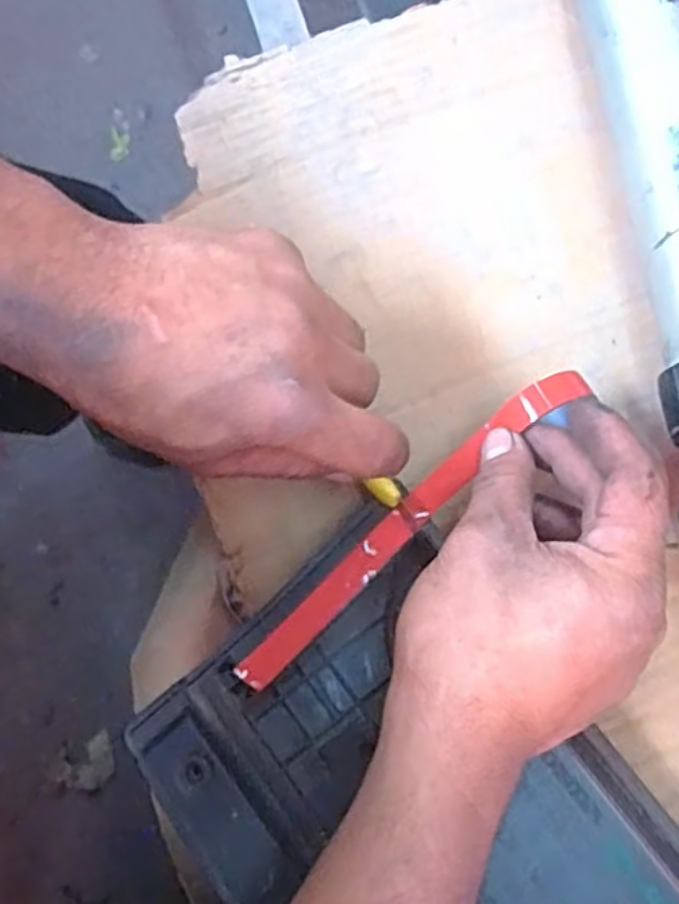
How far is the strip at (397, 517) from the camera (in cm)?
32.1
